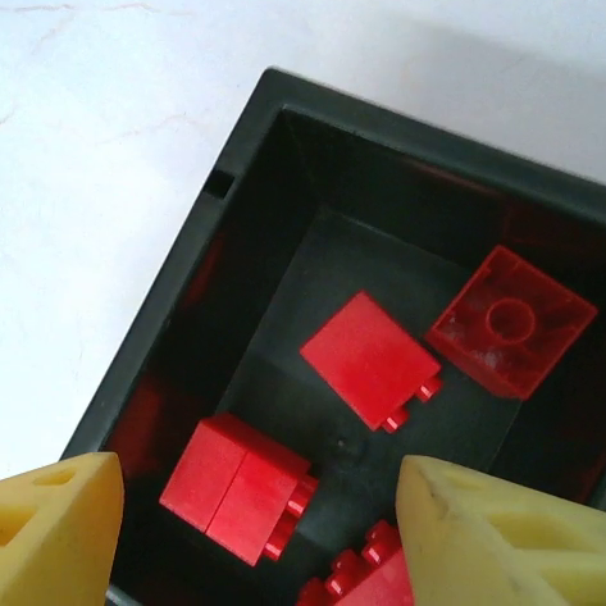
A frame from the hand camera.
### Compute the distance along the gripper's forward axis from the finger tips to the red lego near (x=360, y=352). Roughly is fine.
It's 8 centimetres.

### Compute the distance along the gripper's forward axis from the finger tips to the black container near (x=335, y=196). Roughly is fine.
It's 11 centimetres.

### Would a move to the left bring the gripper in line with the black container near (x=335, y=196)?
no

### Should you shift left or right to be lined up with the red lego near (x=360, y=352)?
I'd say right.

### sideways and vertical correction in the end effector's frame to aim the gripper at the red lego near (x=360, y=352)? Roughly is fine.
Shift 3 centimetres right and 2 centimetres down.

